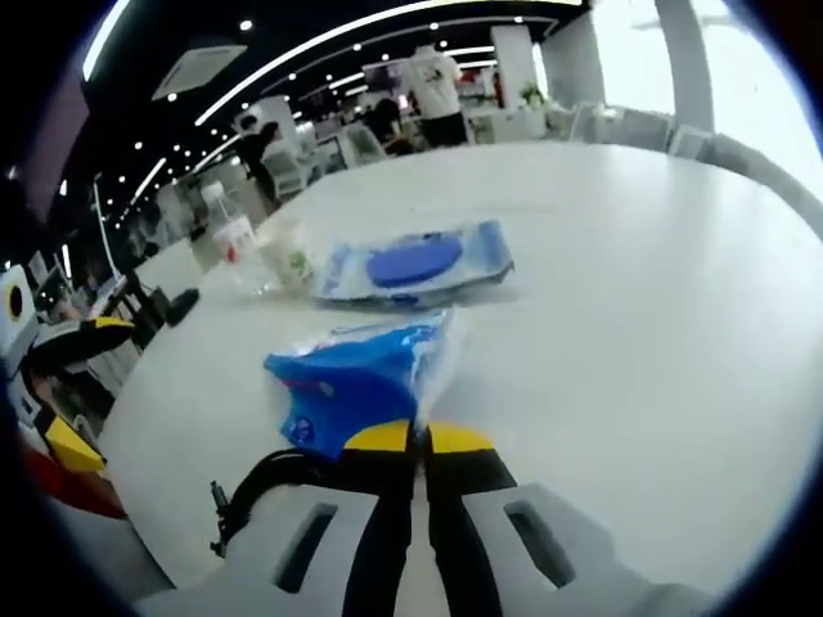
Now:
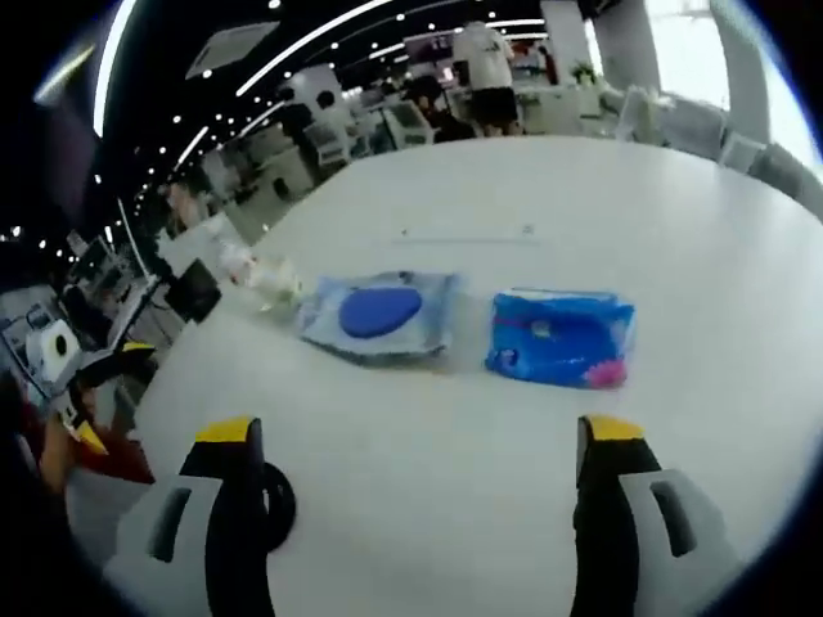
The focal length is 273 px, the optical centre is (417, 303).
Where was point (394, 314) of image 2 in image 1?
[437, 259]
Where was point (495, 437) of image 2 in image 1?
[585, 336]
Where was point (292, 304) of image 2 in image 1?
[304, 272]
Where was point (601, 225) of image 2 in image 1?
[586, 194]
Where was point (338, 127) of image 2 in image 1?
[294, 158]
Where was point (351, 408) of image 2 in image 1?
hidden
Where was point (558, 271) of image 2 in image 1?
[568, 222]
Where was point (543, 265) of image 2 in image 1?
[553, 219]
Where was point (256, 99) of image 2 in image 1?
[213, 131]
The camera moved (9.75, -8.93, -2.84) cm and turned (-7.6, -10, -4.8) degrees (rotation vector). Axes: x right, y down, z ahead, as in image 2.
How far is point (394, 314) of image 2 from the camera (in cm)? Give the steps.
In image 1: (437, 259)
Lens distortion: small
Corrected for the turn = (437, 259) rotated by (7.6, 10, 4.8) degrees = (493, 223)
Parallax in x = 493 - 394 = 99 px
Pixels from centre = 493 - 417 = 76 px
Depth = (focal length · move right - pixels from centre · move ahead) / parallax = (273 · 9.75 - 76 · (-2.84)) / 99 = (2661.75 - (-215.84)) / 99 = 2877.59 / 99 = 29.1 cm
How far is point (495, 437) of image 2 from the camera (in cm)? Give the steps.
In image 1: (585, 336)
Lens distortion: too large to triangulate
Depth ≈ 18.8 cm
